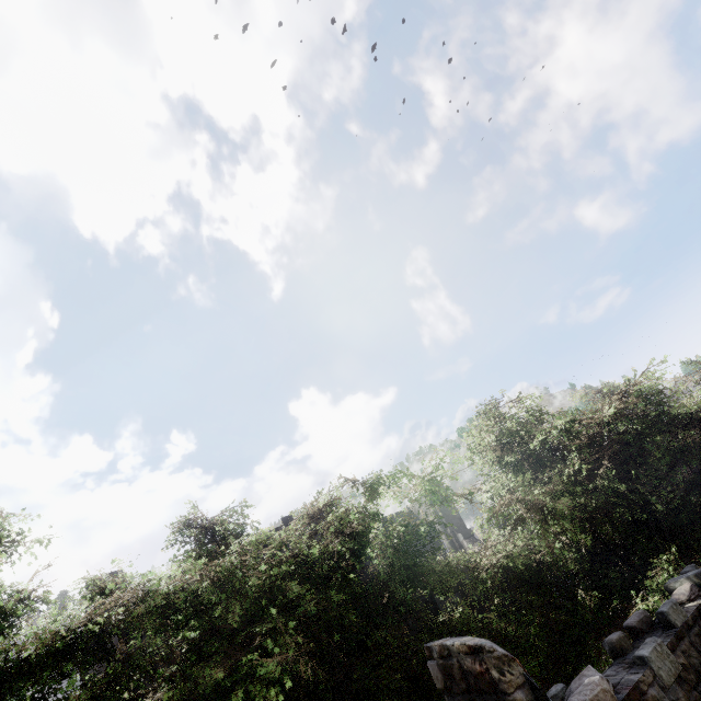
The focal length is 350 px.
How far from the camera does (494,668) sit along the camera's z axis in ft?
13.2

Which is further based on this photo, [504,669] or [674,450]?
[674,450]

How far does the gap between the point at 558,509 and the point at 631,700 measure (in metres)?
4.99

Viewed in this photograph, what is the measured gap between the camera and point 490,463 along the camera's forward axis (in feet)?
42.7

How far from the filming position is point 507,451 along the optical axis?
12.9 meters

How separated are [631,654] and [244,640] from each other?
647 centimetres

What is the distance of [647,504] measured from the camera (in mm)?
10945

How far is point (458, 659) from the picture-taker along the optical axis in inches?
174

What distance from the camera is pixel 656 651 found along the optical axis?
5395 millimetres

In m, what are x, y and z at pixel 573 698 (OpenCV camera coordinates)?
(2.89, 4.50, 4.54)

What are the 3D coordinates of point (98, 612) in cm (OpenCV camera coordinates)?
(-451, 469, 626)

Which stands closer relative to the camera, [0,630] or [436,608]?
[0,630]

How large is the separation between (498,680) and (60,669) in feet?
21.1

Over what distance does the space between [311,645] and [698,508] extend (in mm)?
12241

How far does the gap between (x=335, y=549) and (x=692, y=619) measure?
7.59m

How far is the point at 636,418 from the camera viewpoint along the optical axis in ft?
34.7

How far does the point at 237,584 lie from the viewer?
6.00 meters

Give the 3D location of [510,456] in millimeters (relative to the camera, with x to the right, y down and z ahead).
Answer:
(5472, 3605, 11953)

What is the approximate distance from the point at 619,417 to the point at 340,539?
9130 mm

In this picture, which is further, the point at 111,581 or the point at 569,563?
the point at 569,563

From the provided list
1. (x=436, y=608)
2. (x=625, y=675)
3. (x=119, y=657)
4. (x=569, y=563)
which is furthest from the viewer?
(x=436, y=608)

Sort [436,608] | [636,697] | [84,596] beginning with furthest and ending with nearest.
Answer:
[436,608] > [84,596] > [636,697]

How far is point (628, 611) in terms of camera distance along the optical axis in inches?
392
